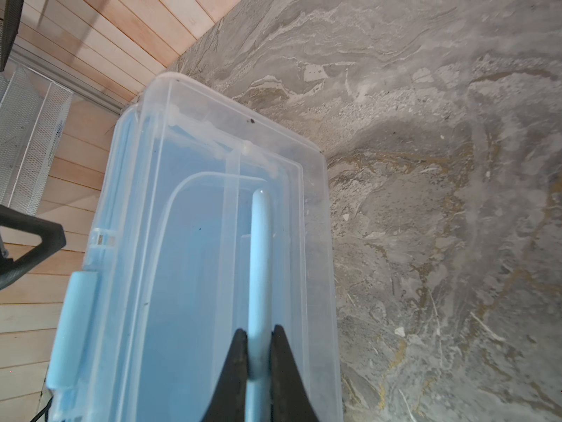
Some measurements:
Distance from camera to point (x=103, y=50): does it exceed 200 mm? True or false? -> True.
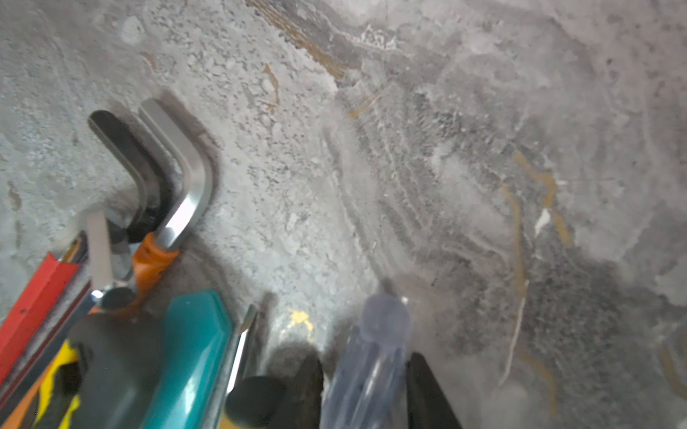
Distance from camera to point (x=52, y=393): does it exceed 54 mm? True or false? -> True.
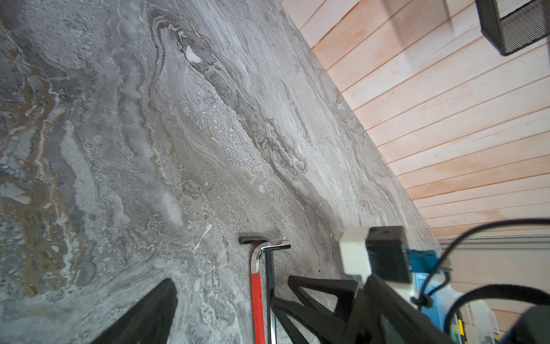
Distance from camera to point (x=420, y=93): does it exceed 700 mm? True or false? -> False.
